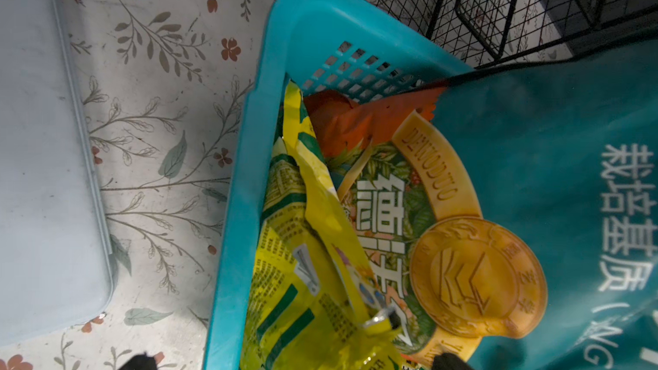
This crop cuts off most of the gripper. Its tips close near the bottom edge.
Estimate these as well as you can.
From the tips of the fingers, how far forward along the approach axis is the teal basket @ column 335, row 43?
About 128 millimetres
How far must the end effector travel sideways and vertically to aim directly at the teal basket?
Right 27 millimetres, up 89 millimetres
